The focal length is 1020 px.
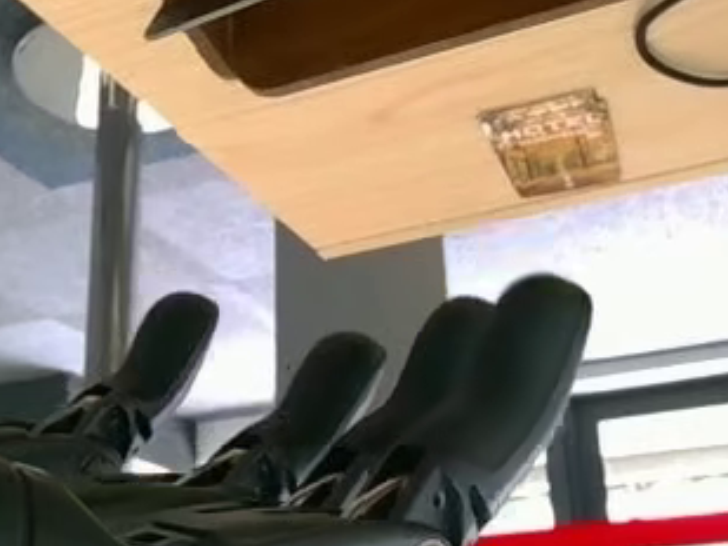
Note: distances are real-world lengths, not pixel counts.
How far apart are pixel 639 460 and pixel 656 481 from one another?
0.087 metres

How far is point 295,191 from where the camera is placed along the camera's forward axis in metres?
0.545

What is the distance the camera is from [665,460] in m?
3.421

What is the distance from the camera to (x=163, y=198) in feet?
7.026

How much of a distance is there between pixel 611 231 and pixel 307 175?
1.984 m

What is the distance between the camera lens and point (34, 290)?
258.8cm

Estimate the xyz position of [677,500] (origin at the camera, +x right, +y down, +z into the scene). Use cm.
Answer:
(103.2, 75.0, 337.0)

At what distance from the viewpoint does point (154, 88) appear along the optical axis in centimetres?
44.6

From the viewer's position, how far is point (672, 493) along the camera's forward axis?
3.382 meters

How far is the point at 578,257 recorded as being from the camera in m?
2.546

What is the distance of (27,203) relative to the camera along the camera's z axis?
214.1cm

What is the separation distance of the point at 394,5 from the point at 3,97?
1.717m

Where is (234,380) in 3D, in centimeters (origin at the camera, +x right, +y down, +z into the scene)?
(-42.8, 35.1, 333.6)

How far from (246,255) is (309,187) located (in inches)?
74.28

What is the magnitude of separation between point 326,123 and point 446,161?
7.3 cm

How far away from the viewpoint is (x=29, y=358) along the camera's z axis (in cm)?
309.3

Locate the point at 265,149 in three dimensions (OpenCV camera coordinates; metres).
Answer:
(-0.049, -0.061, 0.501)

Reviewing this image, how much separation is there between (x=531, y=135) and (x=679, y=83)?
0.073 m
